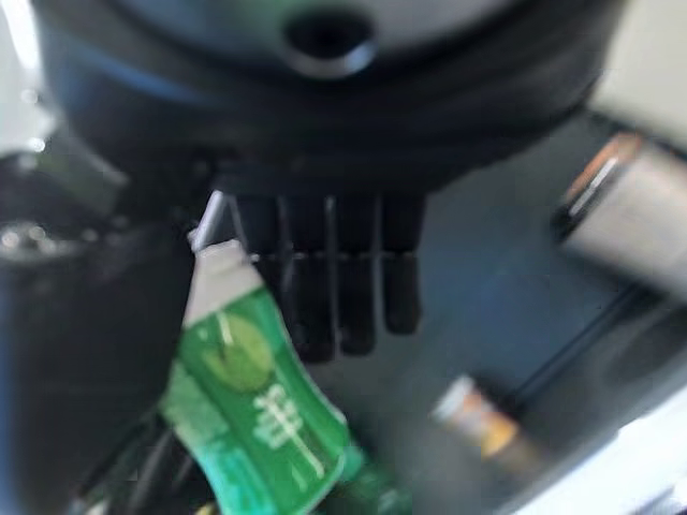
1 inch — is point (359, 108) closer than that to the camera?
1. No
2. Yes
1.
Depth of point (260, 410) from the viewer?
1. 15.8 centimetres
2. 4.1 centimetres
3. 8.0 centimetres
3.
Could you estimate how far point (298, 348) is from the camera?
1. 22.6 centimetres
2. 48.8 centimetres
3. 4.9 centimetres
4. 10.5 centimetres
4.
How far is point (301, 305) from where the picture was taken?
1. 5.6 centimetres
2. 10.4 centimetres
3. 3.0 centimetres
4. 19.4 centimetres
2.
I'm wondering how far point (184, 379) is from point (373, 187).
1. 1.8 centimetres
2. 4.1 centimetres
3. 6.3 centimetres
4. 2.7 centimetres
3.
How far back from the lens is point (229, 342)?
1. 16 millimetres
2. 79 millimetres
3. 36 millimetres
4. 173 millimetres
2.
